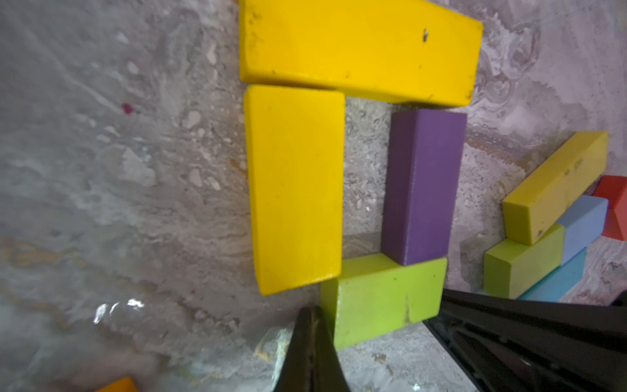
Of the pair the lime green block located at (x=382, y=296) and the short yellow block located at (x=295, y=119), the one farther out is the lime green block.
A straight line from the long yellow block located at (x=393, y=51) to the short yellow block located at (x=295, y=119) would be 40 mm long.
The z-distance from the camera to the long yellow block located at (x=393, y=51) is 72 mm.
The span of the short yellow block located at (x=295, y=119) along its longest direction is 59 mm.
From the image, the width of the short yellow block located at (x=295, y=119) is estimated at 30 mm.
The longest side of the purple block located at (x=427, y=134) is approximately 60 mm.
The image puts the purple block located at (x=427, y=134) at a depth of 85 mm.
